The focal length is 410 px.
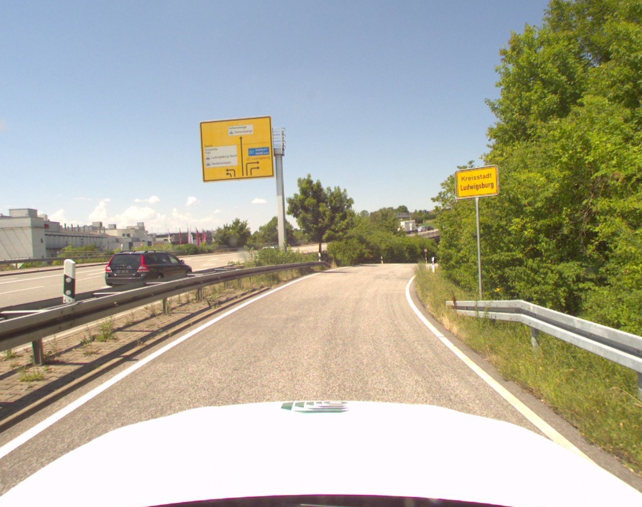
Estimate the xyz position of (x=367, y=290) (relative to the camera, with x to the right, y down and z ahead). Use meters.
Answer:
(1.65, 1.32, 14.99)

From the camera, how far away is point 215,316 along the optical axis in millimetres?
9085

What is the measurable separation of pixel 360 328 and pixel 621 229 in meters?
4.63

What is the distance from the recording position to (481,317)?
7.03m

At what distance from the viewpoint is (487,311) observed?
23.4 feet

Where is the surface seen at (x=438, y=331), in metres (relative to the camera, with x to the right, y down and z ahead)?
(2.13, 1.40, 7.59)

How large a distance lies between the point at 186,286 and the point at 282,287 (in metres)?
6.73

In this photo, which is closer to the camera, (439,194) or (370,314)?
(370,314)

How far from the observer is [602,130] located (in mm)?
8243

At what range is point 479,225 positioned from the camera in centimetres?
954

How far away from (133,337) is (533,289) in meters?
7.48

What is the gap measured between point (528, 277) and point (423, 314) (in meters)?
2.39

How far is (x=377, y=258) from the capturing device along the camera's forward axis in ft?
160

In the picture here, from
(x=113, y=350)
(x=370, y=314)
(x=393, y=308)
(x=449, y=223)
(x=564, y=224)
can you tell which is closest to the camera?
(x=113, y=350)

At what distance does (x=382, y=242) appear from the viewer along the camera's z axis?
174 feet

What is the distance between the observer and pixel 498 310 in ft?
22.7

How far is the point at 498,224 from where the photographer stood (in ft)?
31.3

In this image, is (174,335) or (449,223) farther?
(449,223)

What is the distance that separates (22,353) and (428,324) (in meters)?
6.84

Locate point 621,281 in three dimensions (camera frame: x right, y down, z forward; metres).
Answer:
(4.42, 0.40, 6.18)

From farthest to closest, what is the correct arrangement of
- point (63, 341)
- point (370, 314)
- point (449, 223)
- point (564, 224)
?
1. point (449, 223)
2. point (370, 314)
3. point (564, 224)
4. point (63, 341)

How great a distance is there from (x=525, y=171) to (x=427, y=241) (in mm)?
69064

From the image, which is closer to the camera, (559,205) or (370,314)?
(559,205)
